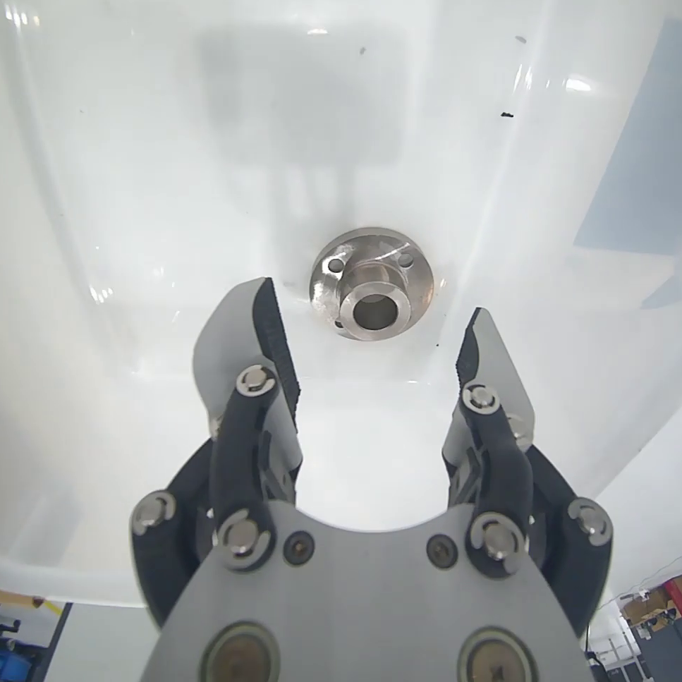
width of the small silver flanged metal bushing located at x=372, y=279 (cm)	5
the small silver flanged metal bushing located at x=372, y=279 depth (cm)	13
